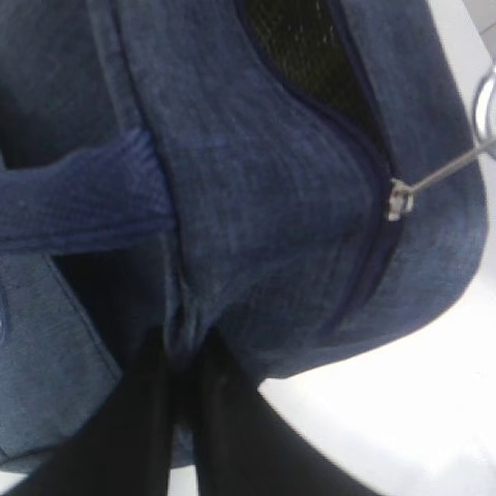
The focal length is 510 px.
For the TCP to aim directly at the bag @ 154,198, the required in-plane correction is 0.6 centimeters left and 4.6 centimeters up.
